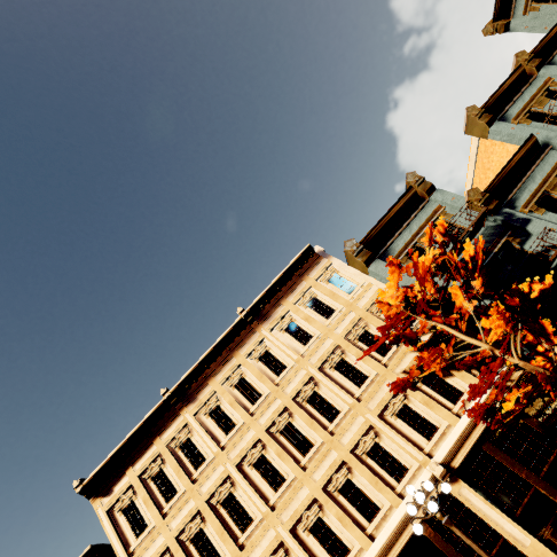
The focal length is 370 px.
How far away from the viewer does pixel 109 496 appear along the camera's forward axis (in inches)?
595

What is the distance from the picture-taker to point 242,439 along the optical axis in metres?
14.7

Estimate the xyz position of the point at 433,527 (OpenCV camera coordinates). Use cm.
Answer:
(488, 784, 1144)

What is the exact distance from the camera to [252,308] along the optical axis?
17504 mm

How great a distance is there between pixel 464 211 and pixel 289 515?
1469 centimetres

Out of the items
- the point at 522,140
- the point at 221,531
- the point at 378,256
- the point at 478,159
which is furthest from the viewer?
the point at 478,159

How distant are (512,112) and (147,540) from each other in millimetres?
26141

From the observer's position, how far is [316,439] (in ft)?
46.0

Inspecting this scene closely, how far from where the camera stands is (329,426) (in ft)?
46.1

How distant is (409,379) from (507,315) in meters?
3.83

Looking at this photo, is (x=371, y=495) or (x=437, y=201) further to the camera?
(x=437, y=201)

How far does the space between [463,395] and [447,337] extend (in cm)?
215

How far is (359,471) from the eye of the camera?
12.8 meters

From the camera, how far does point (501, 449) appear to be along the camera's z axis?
12.1 m

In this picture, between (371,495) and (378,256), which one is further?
(378,256)

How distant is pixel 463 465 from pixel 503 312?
580 centimetres

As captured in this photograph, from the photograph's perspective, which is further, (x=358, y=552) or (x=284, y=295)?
(x=284, y=295)

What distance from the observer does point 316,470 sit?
1330 cm

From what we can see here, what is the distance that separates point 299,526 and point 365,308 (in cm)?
870

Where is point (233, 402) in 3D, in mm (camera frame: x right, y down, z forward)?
(-1950, 5380, 15680)

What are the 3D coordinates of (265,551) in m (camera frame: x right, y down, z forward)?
(-0.45, 9.34, 12.32)

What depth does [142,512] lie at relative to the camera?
14.4m

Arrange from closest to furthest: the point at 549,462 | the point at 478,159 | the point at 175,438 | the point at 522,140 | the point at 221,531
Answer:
the point at 549,462, the point at 221,531, the point at 175,438, the point at 522,140, the point at 478,159
